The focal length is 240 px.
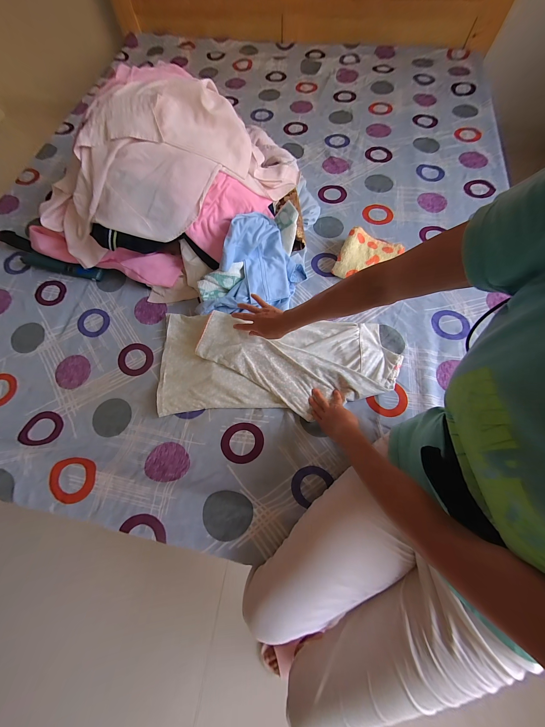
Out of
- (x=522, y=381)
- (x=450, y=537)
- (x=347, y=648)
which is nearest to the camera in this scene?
(x=522, y=381)

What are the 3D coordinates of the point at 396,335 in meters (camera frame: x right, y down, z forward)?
(0.324, -0.072, 0.618)

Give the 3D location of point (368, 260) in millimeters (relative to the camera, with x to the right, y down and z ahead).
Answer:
(269, -289, 661)

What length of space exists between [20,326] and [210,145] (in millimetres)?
702

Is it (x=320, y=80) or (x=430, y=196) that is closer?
(x=430, y=196)

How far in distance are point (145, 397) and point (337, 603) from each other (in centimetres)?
54.7

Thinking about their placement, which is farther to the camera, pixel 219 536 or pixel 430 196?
pixel 430 196

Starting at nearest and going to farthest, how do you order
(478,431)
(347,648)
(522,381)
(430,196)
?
(522,381), (478,431), (347,648), (430,196)

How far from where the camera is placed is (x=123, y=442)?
0.544m

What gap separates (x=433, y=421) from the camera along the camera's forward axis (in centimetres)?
39.4

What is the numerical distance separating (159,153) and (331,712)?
1.031m

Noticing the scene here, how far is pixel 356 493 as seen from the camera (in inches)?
16.62

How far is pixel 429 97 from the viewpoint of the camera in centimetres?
96.8

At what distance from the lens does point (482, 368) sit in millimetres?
212

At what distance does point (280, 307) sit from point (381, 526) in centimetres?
51.5

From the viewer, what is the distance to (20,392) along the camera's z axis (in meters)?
0.609

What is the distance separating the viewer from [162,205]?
21.69 inches

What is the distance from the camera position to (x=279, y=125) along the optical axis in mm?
928

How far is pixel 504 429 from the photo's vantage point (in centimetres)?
19.2

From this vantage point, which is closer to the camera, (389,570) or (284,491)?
(389,570)

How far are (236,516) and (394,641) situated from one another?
0.286 m

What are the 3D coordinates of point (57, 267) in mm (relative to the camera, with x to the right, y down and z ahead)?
(-646, -287, 707)

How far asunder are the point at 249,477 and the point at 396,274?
1.543 feet
